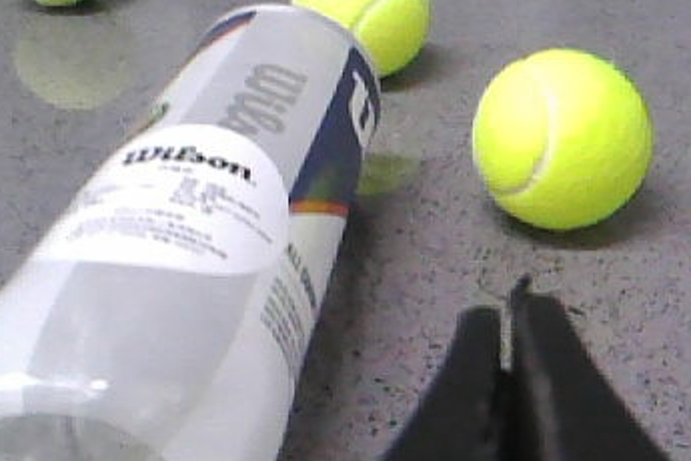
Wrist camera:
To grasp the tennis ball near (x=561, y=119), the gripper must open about 2.6 inches.
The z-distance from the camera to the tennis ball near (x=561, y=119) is 13.7 inches.
